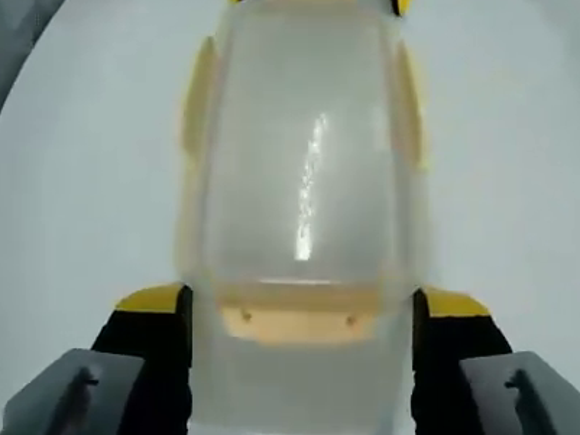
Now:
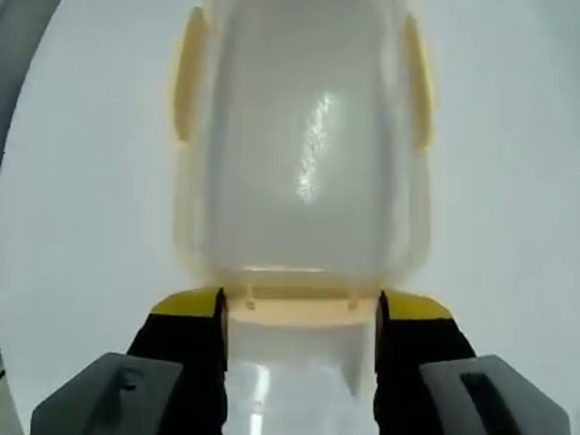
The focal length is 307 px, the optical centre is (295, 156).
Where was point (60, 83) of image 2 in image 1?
[41, 103]
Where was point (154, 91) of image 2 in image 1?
[135, 109]
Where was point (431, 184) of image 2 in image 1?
[464, 201]
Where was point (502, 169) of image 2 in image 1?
[538, 179]
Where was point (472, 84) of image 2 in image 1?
[492, 89]
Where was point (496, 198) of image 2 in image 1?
[536, 212]
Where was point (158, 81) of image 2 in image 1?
[141, 98]
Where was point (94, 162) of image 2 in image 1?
[67, 187]
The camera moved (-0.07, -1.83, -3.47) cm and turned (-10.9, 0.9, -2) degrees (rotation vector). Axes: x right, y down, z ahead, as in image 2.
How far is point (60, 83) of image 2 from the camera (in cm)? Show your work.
Match in image 1: (41, 103)
Lens distortion: too large to triangulate
Estimated depth ≈ 18.9 cm
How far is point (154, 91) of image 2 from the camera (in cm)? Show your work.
Match in image 1: (135, 109)
Lens distortion: too large to triangulate
Estimated depth ≈ 18.8 cm
